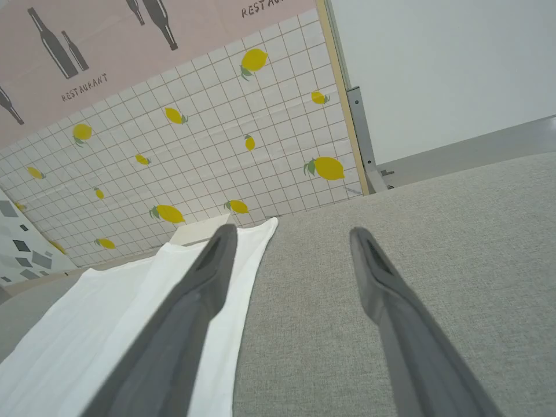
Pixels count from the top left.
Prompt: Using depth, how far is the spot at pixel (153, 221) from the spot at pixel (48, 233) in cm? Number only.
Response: 49.3

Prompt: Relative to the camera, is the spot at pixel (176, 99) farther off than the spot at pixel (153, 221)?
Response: no

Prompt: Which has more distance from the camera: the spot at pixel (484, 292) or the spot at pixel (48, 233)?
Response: spot at pixel (48, 233)

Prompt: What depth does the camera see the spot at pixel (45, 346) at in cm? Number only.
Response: 35.8

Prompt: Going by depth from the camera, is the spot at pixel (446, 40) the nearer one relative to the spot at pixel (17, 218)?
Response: yes

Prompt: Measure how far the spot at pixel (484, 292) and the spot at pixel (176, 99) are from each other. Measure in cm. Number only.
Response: 84.5

